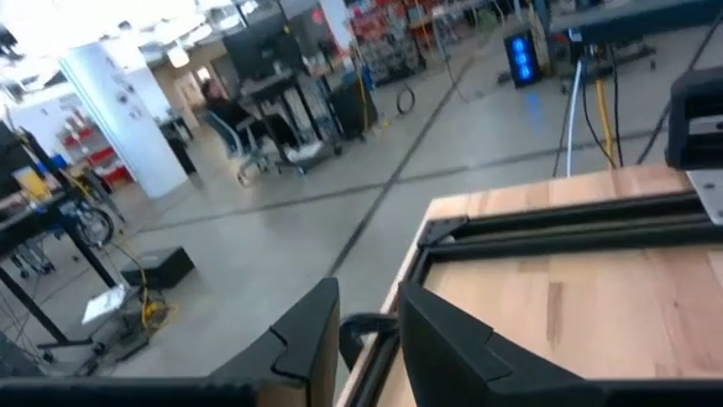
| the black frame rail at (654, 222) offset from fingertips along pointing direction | 28.9 centimetres |
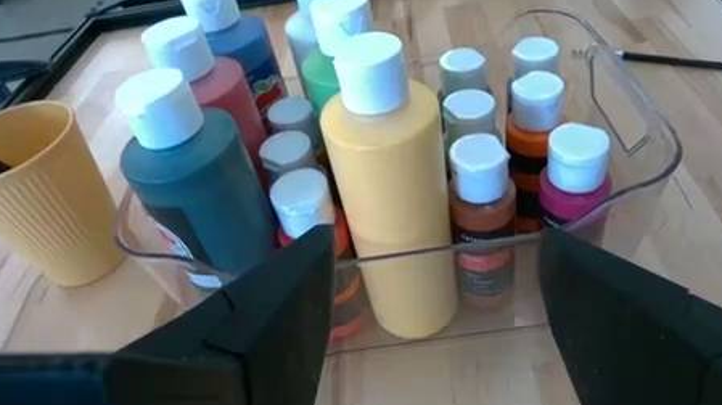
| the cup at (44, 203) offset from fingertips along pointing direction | 17.8 centimetres |
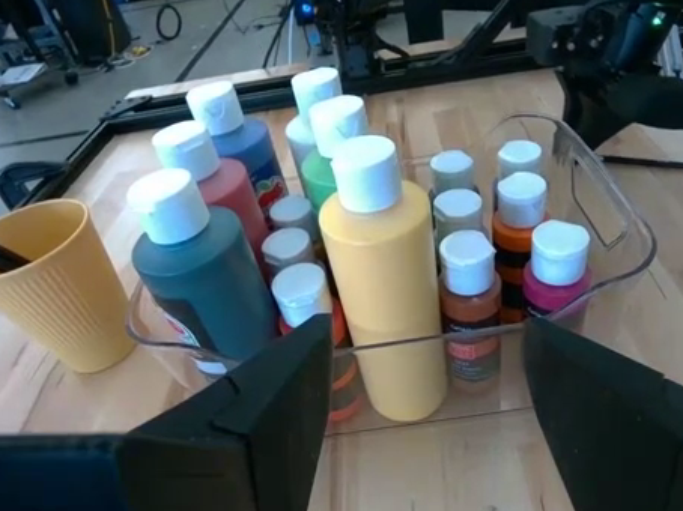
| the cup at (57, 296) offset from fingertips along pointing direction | 17.6 centimetres |
